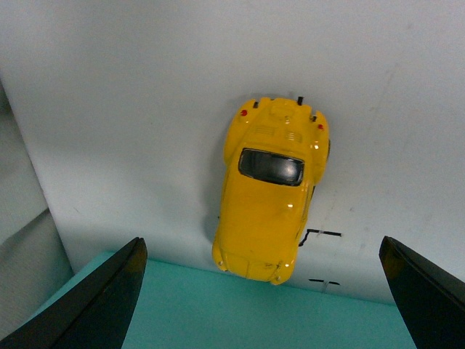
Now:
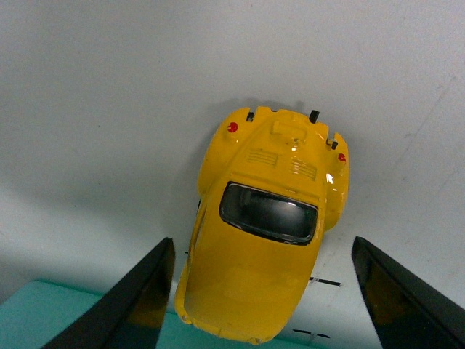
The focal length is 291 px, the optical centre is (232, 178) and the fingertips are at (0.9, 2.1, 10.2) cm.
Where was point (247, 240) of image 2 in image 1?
[257, 185]
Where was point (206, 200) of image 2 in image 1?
[229, 165]
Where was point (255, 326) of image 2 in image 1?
[269, 250]
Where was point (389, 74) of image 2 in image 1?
[351, 64]
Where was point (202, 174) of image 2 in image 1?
[225, 148]
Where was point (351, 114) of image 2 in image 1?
[328, 97]
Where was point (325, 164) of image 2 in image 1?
[309, 132]
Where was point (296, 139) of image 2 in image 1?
[286, 116]
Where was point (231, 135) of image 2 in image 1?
[243, 118]
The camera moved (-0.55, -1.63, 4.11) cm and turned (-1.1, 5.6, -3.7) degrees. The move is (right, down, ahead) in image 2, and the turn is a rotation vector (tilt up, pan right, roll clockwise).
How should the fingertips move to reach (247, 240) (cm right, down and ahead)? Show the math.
Match in image 1: (257, 185)
Lens distortion: small
Without the rotation = (257, 185) rotated by (1.1, -5.6, 3.7) degrees = (228, 180)
Shift in y = 180 - 240 = -60 px
Pixels from centre = 180 - 178 = 2 px
Depth = (focal length · move down - pixels from centre · move ahead) / shift = (291 · (-1.63) - 2 · 4.11) / (-60) = (-474.33 - 8.22) / (-60) = -482.55 / (-60) = 8.0 cm
Right of the camera = (x - centre x) · depth / focal length = (247 - 232) · 8.0 / 291 = 0.4 cm
Down from the camera = (y - centre y) · depth / focal length = (240 - 178) · 8.0 / 291 = 1.7 cm
From the fingertips = (right, down, depth) - fingertips = (0.4, 1.7, 8.0) - (0.9, 2.1, 10.2) = (-0.5, -0.4, -2.2) cm
If I closed now, would that point be between the fingertips? maybe
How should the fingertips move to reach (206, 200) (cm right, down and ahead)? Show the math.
Match in image 1: (229, 165)
Lens distortion: small
Without the rotation = (229, 165) rotated by (1.1, -5.6, 3.7) degrees = (201, 158)
Shift in y = 158 - 200 = -42 px
Pixels from centre = 158 - 178 = -20 px
Depth = (focal length · move down - pixels from centre · move ahead) / shift = (291 · (-1.63) - (-20) · 4.11) / (-42) = (-474.33 - (-82.2)) / (-42) = -392.13 / (-42) = 9.3 cm
Right of the camera = (x - centre x) · depth / focal length = (206 - 232) · 9.3 / 291 = -0.8 cm
Down from the camera = (y - centre y) · depth / focal length = (200 - 178) · 9.3 / 291 = 0.7 cm
From the fingertips = (right, down, depth) - fingertips = (-0.8, 0.7, 9.3) - (0.9, 2.1, 10.2) = (-1.7, -1.4, -0.9) cm
If I closed now, would that point be between the fingertips? maybe
